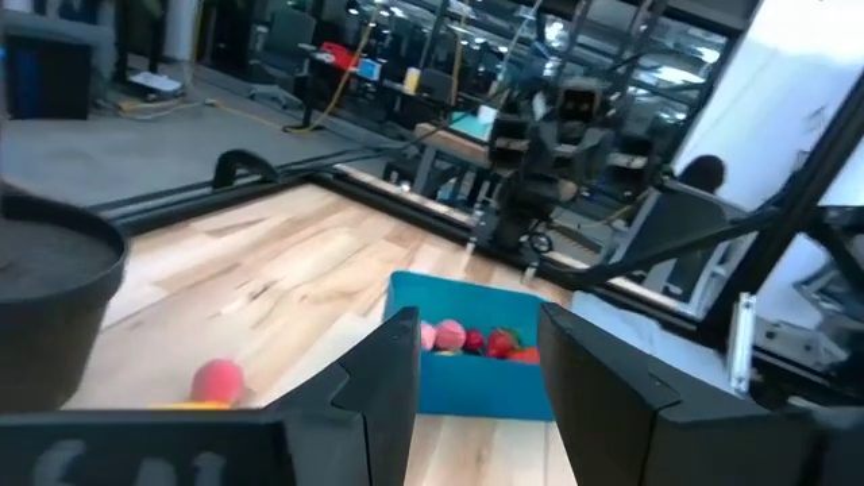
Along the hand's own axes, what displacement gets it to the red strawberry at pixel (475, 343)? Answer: Right by 3.0 cm, down by 19.6 cm, forward by 30.0 cm.
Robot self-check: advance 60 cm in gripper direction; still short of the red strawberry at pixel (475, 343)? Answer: No.
